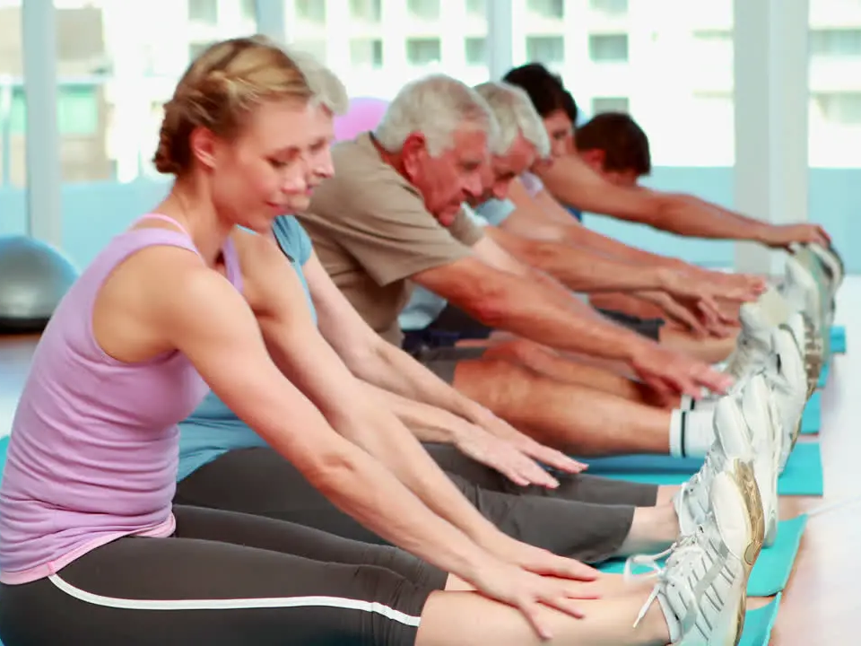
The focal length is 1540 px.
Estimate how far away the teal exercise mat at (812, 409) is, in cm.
419.9
